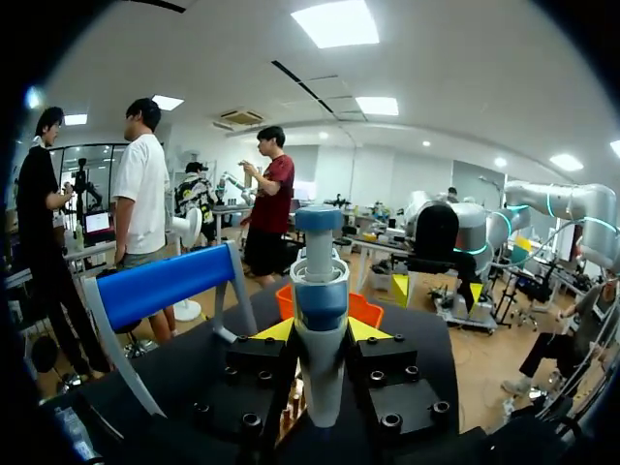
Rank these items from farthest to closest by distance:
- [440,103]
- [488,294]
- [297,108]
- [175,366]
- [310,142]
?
[310,142] > [297,108] > [440,103] > [488,294] > [175,366]

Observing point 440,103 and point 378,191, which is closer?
point 440,103

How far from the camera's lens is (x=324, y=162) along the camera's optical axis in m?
5.451

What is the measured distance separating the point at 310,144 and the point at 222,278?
592.5cm

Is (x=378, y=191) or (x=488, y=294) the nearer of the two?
(x=488, y=294)

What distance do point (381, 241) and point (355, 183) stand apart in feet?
12.302

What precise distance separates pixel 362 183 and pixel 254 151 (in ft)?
11.117

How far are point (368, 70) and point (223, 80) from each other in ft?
6.105

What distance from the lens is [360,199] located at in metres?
5.209

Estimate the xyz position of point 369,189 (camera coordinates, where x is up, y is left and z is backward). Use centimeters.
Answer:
(136.3, -128.8, -507.4)

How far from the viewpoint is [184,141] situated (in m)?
3.543

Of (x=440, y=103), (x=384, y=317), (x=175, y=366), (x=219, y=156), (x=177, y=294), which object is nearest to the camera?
(x=177, y=294)

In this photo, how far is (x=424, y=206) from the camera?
0.272m

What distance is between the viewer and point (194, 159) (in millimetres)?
3749

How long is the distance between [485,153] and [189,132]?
255.19 inches

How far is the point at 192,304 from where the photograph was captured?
1624mm

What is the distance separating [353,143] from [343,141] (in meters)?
0.266

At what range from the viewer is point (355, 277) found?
2938 millimetres

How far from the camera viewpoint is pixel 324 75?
1.893 metres

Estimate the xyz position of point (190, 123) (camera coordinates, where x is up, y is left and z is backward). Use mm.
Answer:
(2683, 2912, -3385)

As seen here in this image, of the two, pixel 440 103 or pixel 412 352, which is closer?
pixel 412 352

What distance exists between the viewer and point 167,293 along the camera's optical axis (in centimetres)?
24.3

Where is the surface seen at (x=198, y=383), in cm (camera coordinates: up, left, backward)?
(-29.2, 25.2, -29.6)
